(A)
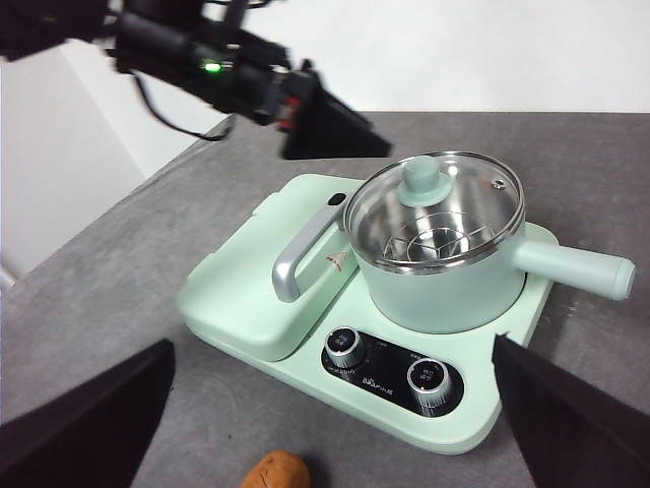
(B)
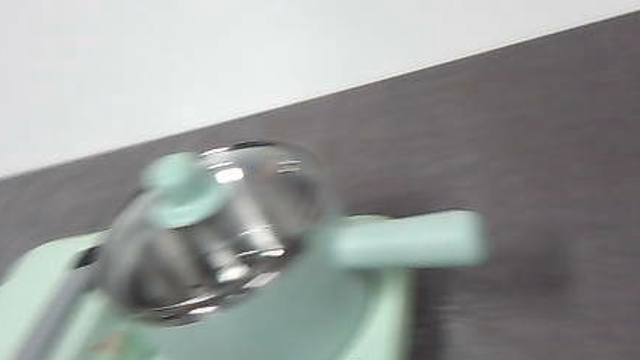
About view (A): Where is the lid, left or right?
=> Right
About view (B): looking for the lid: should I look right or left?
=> Left
